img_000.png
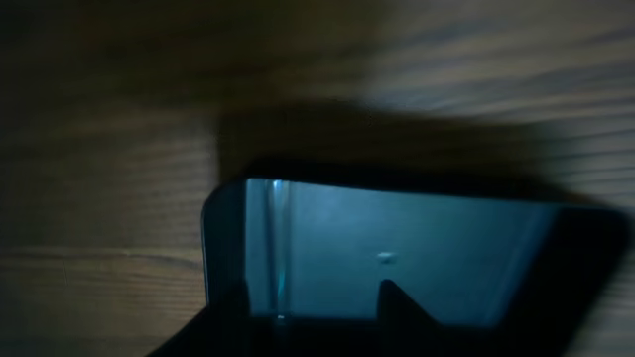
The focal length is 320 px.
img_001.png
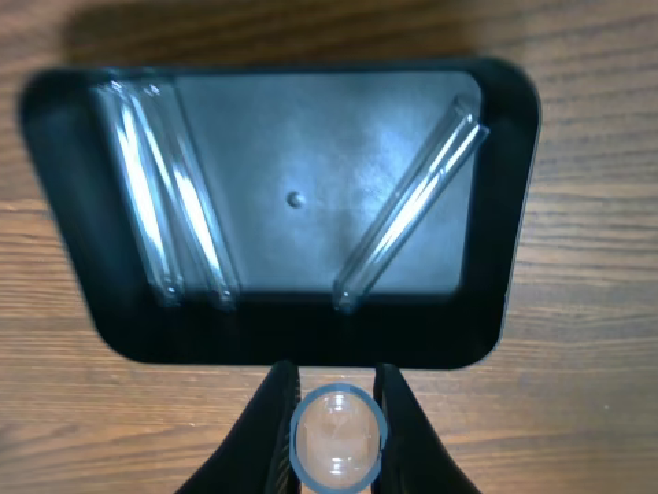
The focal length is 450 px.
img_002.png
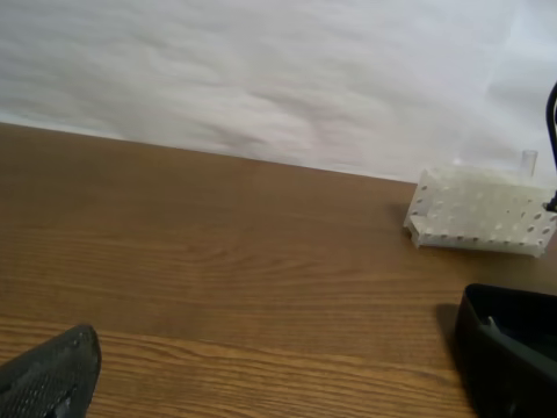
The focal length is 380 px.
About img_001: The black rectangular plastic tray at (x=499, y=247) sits 18.3 cm from the camera.
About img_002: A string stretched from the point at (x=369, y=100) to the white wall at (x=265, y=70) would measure 16.8 cm.
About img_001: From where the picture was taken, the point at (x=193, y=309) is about 23.7 cm away.
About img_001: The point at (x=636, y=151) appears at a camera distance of 19.1 cm.
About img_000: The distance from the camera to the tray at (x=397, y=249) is 18.2 cm.
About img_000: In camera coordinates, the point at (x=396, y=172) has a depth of 16.3 cm.
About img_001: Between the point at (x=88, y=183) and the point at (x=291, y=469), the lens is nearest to the point at (x=291, y=469).
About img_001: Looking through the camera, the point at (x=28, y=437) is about 31.1 cm away.
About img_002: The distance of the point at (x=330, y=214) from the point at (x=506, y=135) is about 33.4 cm.
